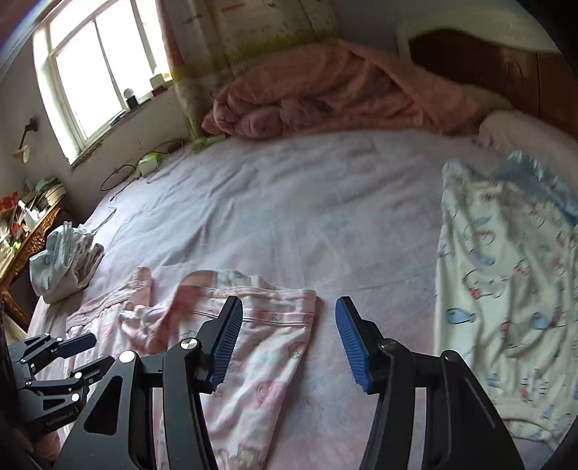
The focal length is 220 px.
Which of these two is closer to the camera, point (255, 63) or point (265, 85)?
point (265, 85)

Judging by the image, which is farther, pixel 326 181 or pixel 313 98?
pixel 313 98

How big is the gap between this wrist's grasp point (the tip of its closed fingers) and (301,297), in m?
0.100

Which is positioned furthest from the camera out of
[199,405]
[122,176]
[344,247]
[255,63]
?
[122,176]

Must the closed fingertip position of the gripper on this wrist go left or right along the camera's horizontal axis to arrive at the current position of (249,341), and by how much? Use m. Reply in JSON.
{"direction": "left", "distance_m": 0.039}

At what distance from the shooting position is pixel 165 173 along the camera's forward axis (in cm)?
74.7

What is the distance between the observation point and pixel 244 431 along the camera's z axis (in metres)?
0.130

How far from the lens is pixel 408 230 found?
25.3cm

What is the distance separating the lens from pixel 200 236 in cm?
36.2

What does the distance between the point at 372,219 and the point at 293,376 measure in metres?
0.217

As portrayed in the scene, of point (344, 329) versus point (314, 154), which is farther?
point (314, 154)

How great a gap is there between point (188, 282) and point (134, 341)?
0.371ft

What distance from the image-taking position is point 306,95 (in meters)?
0.610

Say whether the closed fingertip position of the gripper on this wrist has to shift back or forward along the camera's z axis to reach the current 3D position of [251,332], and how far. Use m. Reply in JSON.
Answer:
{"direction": "forward", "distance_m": 0.073}

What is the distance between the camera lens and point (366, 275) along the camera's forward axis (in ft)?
0.745

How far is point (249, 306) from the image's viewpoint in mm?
223

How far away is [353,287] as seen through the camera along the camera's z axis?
0.728 feet

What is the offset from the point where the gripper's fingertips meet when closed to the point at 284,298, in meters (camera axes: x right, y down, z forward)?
(-0.006, 0.021, 0.101)

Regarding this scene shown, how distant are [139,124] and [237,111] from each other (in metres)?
0.701

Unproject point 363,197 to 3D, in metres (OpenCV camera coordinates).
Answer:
(0.114, -0.071, 0.323)

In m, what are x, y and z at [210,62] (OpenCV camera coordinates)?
(-0.363, -0.841, 0.725)

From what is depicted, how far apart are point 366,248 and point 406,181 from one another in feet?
0.546

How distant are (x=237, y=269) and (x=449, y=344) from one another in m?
0.260

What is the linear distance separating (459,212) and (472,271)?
10.7 cm

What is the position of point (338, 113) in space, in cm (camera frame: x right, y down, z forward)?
(14.9, -39.5, 57.9)

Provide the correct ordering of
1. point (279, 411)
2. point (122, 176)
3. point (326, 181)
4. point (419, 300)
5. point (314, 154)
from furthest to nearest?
point (122, 176) → point (314, 154) → point (326, 181) → point (419, 300) → point (279, 411)

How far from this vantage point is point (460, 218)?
22.6cm
